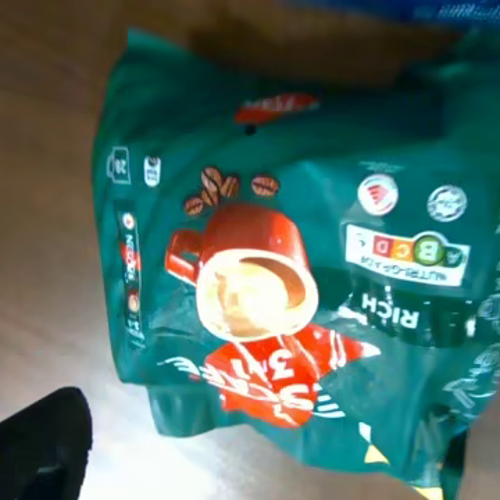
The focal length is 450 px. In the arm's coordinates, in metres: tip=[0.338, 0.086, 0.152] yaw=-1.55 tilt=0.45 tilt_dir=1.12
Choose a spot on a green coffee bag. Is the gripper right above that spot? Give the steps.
Green coffee bag: pixel (306, 264)
Going straight down, the gripper lands at: (395, 286)
Error right in the image ≈ -0.037 m
Error up in the image ≈ 0.005 m
Image right, in the arm's axes = (cos(yaw), sin(yaw)) = (cos(-1.55), sin(-1.55)) = (0.021, -1.000)
Image up, in the arm's axes = (-sin(yaw), cos(yaw)) = (1.000, 0.021)
Move = error right · image right + error up · image up = -0.037 · (0.021, -1.000) + 0.005 · (1.000, 0.021) = (0.004, 0.037) m
New position = tip + move = (0.338, 0.086) + (0.004, 0.037) = (0.342, 0.123) m
Length of the move = √(0.004² + 0.037²) = 0.037 m
Lined up (within 0.02 m)? 0.037 ≥ 0.02, so no
